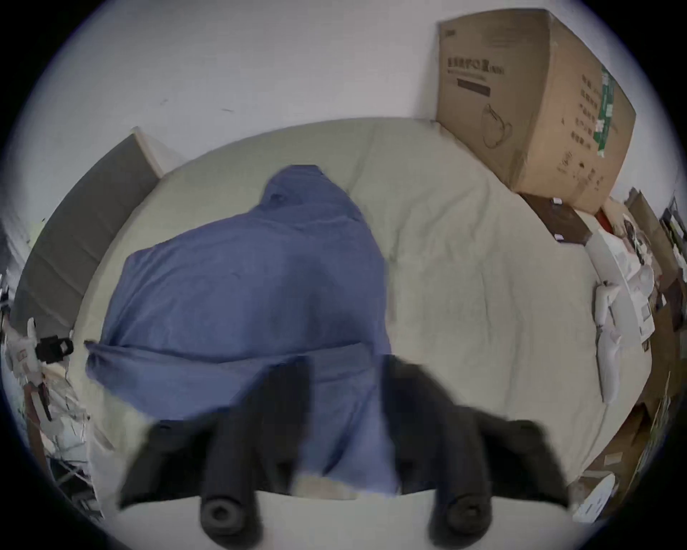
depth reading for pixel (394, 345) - 8.2 in
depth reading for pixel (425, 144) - 19.3 in
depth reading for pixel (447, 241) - 10.9 in
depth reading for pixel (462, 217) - 12.0 in
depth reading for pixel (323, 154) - 18.8 in
